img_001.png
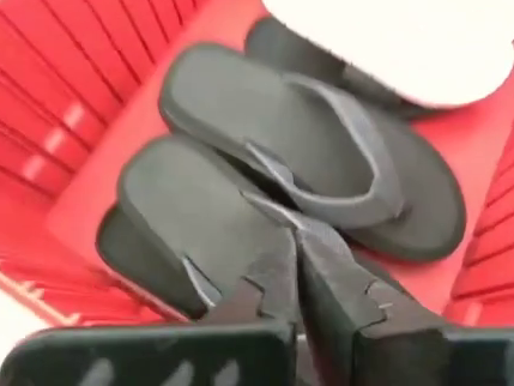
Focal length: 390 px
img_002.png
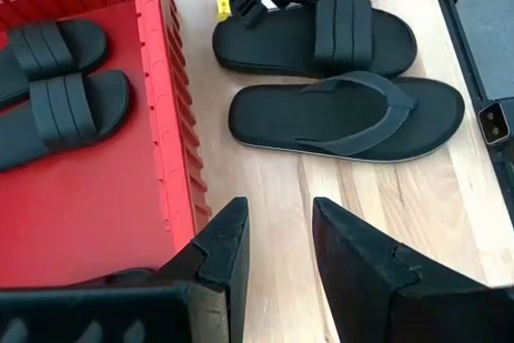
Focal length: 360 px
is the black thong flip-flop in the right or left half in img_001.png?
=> right
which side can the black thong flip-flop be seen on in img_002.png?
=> right
